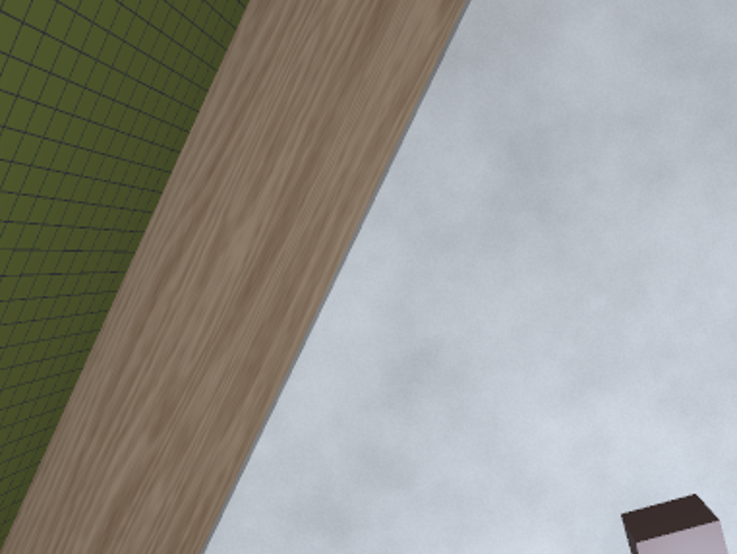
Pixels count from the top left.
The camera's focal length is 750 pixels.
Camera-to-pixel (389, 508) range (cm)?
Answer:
29.5
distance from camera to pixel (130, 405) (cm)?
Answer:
101.4
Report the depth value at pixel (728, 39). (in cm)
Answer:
27.1
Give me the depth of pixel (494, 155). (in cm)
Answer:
28.5
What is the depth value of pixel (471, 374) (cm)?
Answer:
28.8
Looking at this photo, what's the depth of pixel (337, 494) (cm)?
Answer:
29.8
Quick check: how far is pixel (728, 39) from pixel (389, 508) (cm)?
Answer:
22.1
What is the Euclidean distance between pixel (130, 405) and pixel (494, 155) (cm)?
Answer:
83.4
